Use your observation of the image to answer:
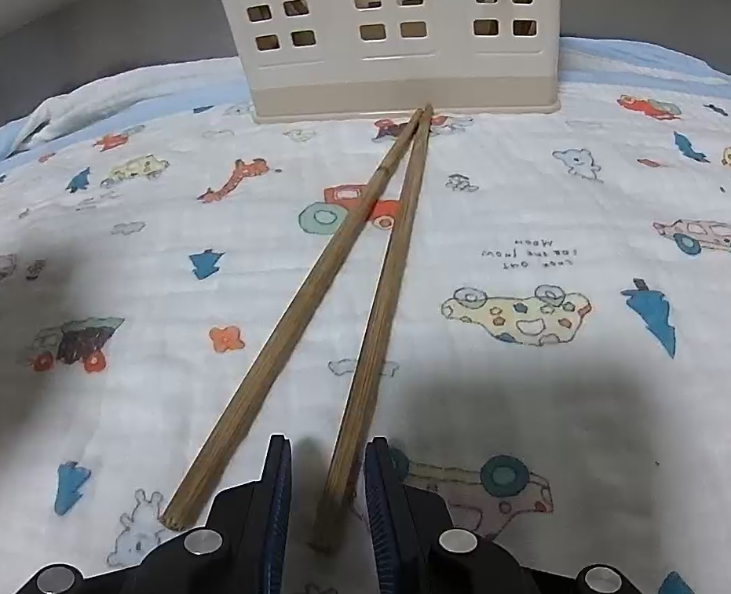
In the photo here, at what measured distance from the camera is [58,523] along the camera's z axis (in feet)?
0.385

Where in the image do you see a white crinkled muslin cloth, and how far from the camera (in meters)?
(598,424), 0.125 meters

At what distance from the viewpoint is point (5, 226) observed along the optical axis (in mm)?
257

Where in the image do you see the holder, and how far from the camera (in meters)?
(388, 8), 0.224 meters

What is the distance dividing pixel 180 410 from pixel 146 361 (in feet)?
0.095

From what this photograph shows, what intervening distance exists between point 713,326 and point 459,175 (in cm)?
12.9

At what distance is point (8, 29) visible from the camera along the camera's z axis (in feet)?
1.049

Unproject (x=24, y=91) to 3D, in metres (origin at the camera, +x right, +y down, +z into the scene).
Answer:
(-0.316, -0.205, 0.345)

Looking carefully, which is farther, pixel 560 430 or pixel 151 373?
pixel 151 373

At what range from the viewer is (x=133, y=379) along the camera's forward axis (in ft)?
0.510

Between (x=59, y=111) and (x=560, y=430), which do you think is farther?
(x=59, y=111)

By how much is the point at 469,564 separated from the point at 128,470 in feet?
0.362

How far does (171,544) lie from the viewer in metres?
0.070

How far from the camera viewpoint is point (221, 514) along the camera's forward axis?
3.31 inches

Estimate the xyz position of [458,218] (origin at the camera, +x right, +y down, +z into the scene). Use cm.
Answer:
(3.8, -3.3, 19.6)

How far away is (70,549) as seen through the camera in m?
0.112

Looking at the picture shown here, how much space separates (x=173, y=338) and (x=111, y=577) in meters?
0.110

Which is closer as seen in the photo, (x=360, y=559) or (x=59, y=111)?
(x=360, y=559)

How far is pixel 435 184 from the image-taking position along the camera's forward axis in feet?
0.705
